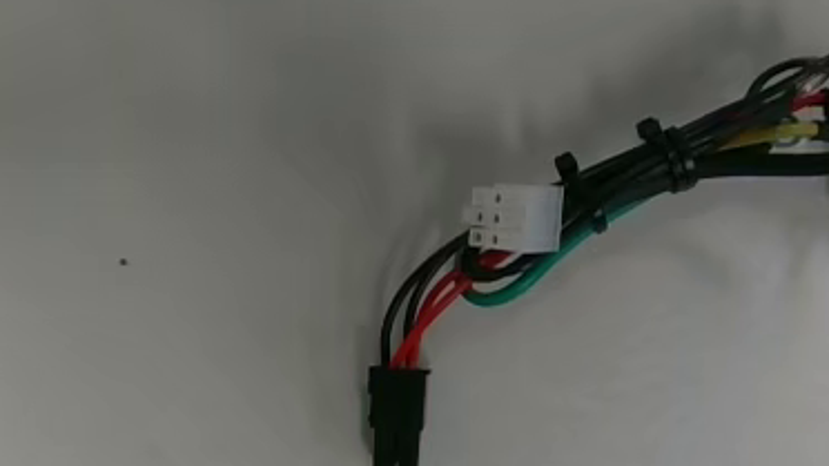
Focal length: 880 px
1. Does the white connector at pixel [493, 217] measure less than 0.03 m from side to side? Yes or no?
Yes
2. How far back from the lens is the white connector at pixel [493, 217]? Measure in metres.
0.181 m
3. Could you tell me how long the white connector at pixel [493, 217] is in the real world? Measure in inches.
0.9 in
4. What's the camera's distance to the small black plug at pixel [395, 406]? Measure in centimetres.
20.6 cm
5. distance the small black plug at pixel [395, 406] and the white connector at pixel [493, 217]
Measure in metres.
0.053 m
